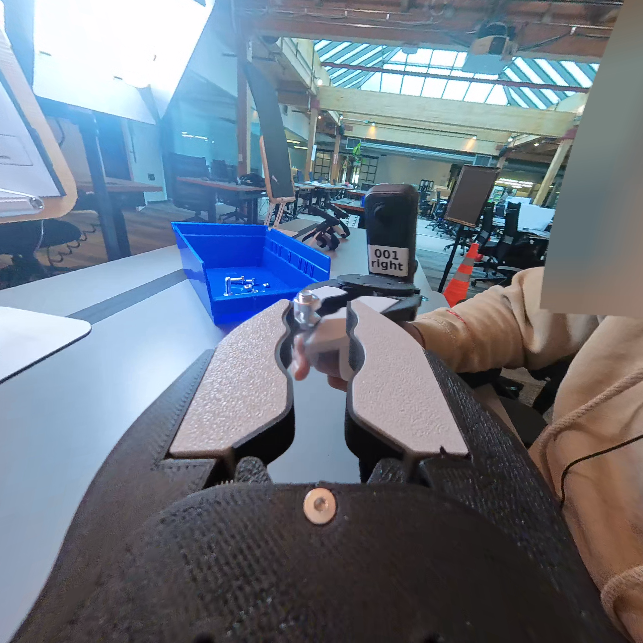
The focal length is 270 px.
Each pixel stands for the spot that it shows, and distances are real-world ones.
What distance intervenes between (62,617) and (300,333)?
0.126 meters

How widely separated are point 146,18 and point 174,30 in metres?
0.043

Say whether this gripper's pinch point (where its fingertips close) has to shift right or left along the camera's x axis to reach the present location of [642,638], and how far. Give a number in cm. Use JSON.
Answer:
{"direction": "right", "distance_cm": 18.8}

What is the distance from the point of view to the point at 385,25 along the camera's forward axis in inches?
151.41

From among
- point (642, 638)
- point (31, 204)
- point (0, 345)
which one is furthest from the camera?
point (0, 345)

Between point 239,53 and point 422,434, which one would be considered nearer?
point 422,434

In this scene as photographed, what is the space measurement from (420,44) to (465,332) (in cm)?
552.5

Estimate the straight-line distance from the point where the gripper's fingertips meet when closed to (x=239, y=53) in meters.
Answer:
6.112

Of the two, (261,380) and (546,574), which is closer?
(546,574)

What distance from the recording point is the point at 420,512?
0.049 metres

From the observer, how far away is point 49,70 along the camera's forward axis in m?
0.429

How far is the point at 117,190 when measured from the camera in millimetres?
1711

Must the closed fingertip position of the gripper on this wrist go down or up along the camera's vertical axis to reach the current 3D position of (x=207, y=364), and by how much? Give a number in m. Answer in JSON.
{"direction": "down", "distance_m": 0.023}

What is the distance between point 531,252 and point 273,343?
3972 mm

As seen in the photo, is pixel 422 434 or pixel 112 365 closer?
pixel 422 434

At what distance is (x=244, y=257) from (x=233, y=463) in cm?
65.6

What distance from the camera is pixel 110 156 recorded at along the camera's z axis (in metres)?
4.034

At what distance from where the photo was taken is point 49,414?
0.811 ft

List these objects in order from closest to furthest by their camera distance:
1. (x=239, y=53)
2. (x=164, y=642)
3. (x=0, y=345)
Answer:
1. (x=164, y=642)
2. (x=0, y=345)
3. (x=239, y=53)

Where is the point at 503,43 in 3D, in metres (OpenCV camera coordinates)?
(2.188, -3.354, 3.249)

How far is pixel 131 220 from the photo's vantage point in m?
4.036

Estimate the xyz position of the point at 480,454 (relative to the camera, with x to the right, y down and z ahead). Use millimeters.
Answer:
(37, 31, 62)

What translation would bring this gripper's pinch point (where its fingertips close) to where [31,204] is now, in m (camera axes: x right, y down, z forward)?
(-0.307, -0.115, 0.142)

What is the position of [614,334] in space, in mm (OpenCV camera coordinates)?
(256, 11, 236)

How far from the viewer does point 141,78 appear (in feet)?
1.731

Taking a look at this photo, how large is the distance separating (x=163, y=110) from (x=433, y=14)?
5184mm

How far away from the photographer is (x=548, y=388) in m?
0.676
